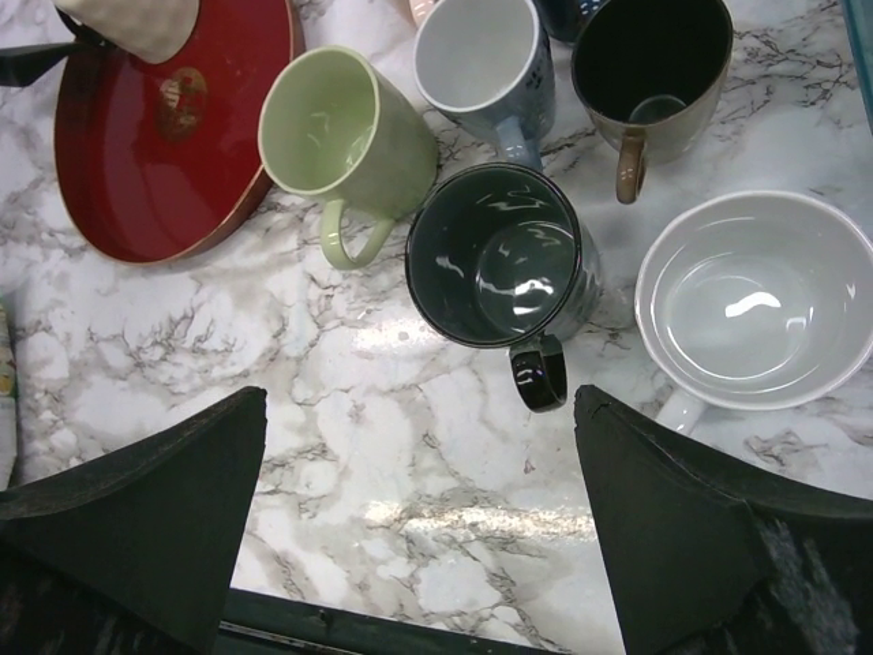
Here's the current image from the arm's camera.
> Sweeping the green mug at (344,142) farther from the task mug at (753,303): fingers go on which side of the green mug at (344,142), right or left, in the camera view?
right
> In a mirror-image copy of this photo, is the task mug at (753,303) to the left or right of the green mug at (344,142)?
left
